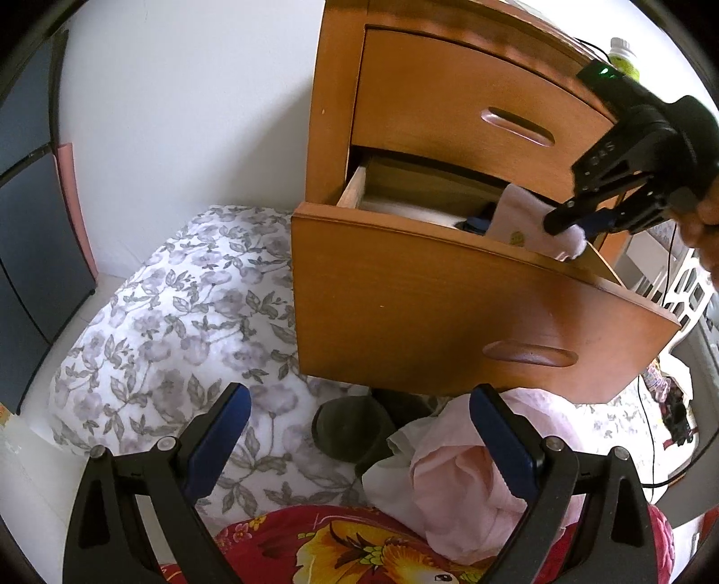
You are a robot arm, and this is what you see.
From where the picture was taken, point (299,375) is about 36.4 cm away.
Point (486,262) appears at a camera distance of 13.8 cm.
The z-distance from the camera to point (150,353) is 34.2 cm.
